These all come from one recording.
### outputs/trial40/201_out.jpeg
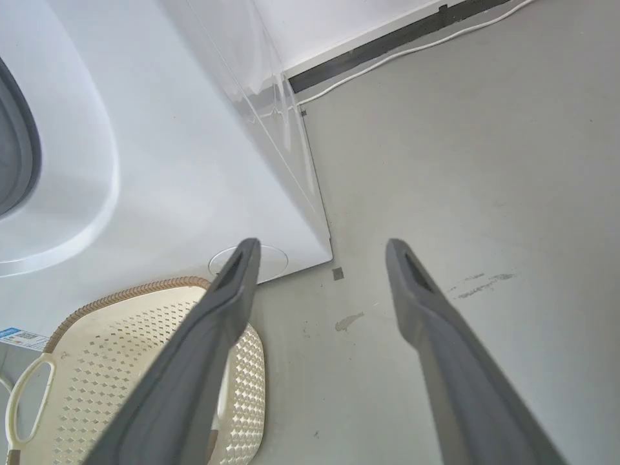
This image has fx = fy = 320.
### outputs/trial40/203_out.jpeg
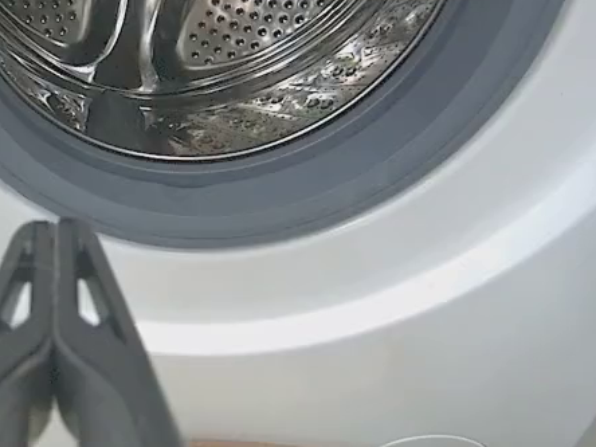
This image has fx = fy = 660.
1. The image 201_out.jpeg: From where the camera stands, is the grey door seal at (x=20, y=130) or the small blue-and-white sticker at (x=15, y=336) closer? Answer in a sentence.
The nearer one is the grey door seal.
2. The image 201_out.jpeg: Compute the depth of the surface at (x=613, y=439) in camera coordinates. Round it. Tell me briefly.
Roughly 12 inches.
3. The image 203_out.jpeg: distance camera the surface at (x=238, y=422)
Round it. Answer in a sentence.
It's roughly 20 inches from the lens.
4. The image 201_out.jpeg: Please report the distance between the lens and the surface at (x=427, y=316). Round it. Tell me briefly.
Maybe 3 inches.
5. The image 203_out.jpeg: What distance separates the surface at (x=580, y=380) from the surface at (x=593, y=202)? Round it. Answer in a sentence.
I'd say 7 inches.
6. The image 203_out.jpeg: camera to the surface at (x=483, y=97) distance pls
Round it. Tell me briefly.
About 16 inches from the camera.
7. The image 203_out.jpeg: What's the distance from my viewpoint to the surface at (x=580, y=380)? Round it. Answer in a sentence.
It's 21 inches away.
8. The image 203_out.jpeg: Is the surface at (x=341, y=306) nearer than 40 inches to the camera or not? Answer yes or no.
yes
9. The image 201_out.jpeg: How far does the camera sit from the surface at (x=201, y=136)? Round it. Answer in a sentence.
The camera is 11 inches from the surface at (x=201, y=136).
